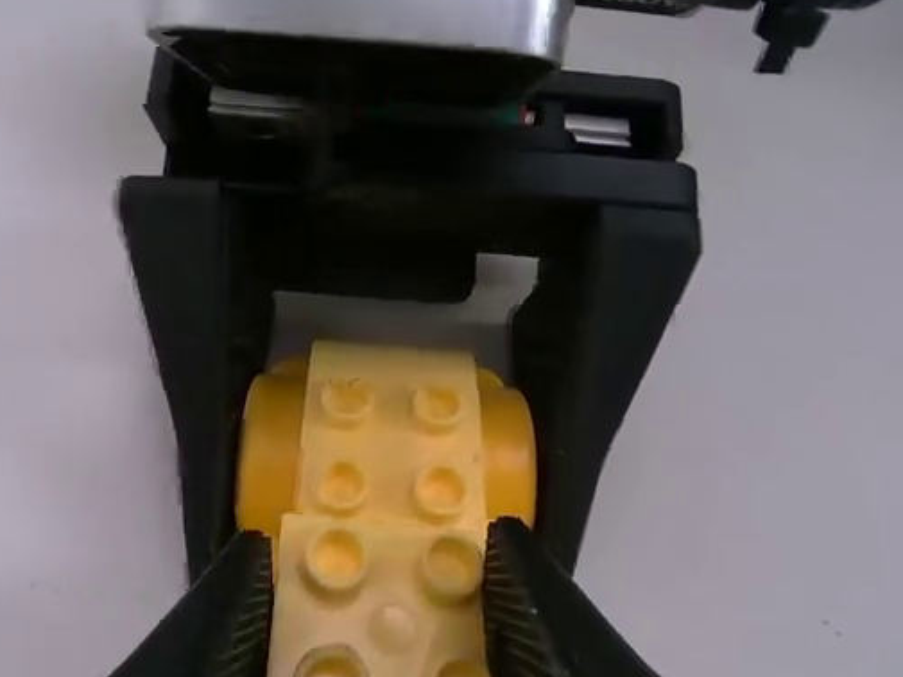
What planar nudge makes the fingers point straight at the studded yellow block located at <391, 620>?

0.002 metres to the right; 0.010 metres down

